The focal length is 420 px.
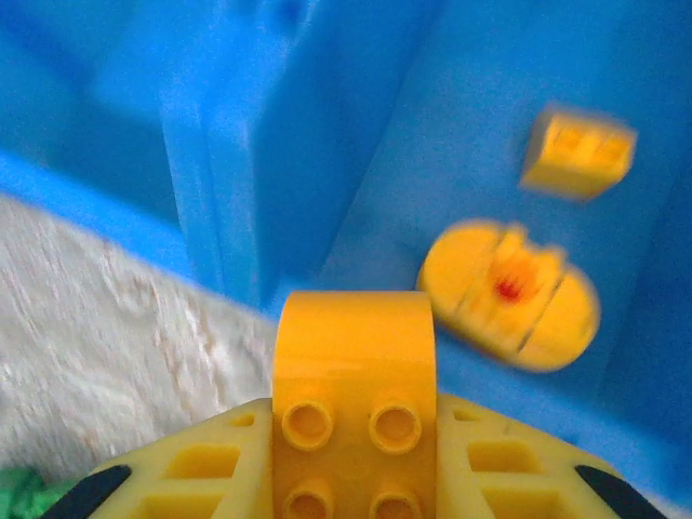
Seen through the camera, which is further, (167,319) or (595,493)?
(167,319)

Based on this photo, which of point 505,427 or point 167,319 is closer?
point 505,427

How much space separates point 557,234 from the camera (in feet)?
0.602

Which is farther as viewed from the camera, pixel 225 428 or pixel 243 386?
pixel 243 386

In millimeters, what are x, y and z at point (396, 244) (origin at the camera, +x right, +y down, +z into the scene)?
(22, -7, 189)

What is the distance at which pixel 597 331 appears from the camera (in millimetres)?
174

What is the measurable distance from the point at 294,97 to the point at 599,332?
0.508 ft

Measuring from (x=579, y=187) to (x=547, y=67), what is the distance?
64 millimetres

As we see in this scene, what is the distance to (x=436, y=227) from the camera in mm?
189

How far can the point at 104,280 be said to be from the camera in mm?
201

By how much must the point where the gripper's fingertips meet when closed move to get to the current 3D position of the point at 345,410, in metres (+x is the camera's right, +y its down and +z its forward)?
(-0.001, -0.008, -0.015)

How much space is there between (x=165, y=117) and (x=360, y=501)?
0.278ft

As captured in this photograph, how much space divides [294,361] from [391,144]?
14.2 cm

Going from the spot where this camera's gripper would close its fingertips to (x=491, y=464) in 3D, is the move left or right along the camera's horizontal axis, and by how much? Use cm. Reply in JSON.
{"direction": "right", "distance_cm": 2.3}

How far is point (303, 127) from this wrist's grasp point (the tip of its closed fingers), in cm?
7.3

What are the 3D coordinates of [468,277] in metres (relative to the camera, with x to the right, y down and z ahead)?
(0.043, 0.006, 0.151)

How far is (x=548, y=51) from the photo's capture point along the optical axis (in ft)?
0.653

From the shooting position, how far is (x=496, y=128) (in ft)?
0.640

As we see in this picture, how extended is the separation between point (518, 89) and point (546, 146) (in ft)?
0.158

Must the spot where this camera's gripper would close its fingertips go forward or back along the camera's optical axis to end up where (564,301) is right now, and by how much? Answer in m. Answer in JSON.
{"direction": "forward", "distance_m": 0.055}

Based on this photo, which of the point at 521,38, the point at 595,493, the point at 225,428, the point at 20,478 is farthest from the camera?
the point at 521,38

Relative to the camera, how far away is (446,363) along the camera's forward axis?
0.138 meters

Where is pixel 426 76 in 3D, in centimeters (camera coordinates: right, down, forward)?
(3.8, -8.9, 20.3)

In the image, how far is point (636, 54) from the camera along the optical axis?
0.194 m

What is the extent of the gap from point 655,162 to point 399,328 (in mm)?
171

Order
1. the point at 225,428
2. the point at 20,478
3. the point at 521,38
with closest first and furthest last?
the point at 225,428 < the point at 20,478 < the point at 521,38

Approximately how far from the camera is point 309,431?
0.255ft
